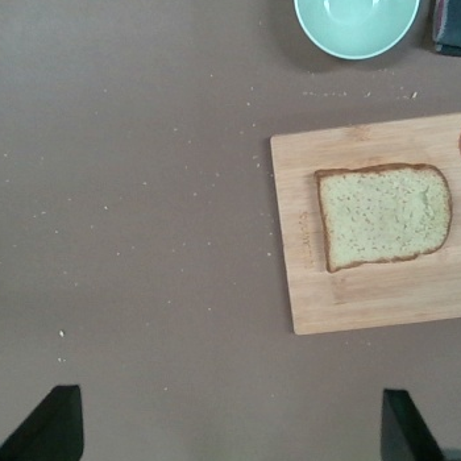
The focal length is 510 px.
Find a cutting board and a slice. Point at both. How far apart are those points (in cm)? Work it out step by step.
Cutting board: pixel (449, 282), depth ~ 59.1 cm
Slice: pixel (382, 212), depth ~ 55.5 cm
Offset across the image ~ 11.8 cm
Depth offset = 59.1 - 55.5 = 3.6 cm
Total distance = sqrt(offset across the image**2 + depth offset**2) = sqrt(11.8**2 + 3.6**2) = 12.3 cm
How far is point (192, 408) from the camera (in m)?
0.654
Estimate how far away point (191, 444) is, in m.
0.667
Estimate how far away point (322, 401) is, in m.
0.648
